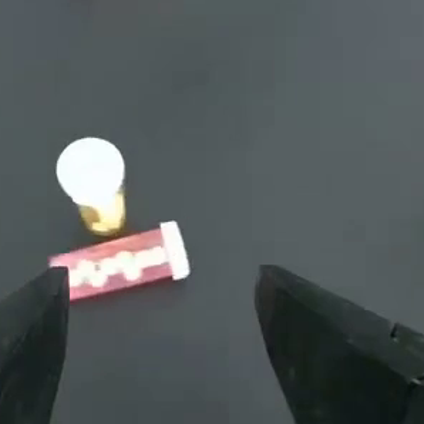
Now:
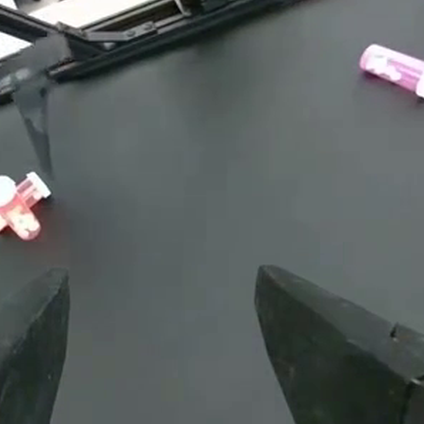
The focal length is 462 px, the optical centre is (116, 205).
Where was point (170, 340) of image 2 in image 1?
[254, 76]
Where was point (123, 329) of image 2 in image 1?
[197, 54]
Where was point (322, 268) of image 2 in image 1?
out of view
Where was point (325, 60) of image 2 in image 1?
out of view
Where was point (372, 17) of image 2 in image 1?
out of view
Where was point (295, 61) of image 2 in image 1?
out of view
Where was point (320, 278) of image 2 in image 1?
out of view
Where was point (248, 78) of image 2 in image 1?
out of view
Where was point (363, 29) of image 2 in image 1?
out of view
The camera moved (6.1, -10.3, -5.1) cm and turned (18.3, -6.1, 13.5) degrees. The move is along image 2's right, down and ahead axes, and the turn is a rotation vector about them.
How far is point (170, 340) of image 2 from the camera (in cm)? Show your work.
In image 1: (254, 76)
Lens distortion: small
Corrected for the turn = (254, 76) rotated by (-18.3, 6.1, -13.5) degrees = (285, 190)
Shift in y = 190 - 340 = -150 px
Pixels from centre = 190 - 205 = -15 px
Depth = (focal length · move down - pixels from centre · move ahead) / shift = (462 · (-10.3) - (-15) · (-5.1)) / (-150) = (-4758.6 - 76.5) / (-150) = -4835.1 / (-150) = 32.2 cm
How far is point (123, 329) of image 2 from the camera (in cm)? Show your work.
In image 1: (197, 54)
Lens distortion: small
Corrected for the turn = (197, 54) rotated by (-18.3, 6.1, -13.5) degrees = (223, 184)
Shift in y = 184 - 329 = -145 px
Pixels from centre = 184 - 205 = -21 px
Depth = (focal length · move down - pixels from centre · move ahead) / shift = (462 · (-10.3) - (-21) · (-5.1)) / (-145) = (-4758.6 - 107.1) / (-145) = -4865.7 / (-145) = 33.6 cm
